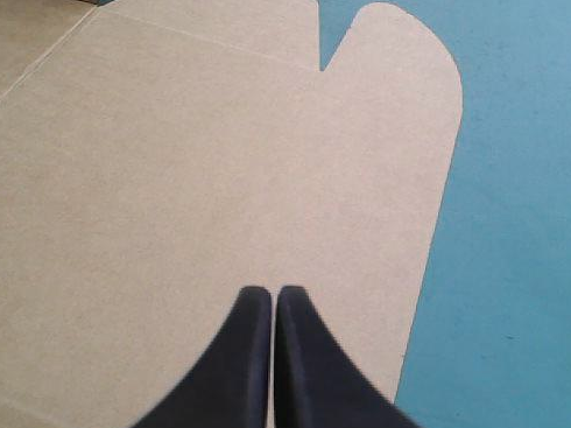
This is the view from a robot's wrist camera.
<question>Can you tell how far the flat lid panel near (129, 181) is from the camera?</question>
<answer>Approximately 33.4 cm.</answer>
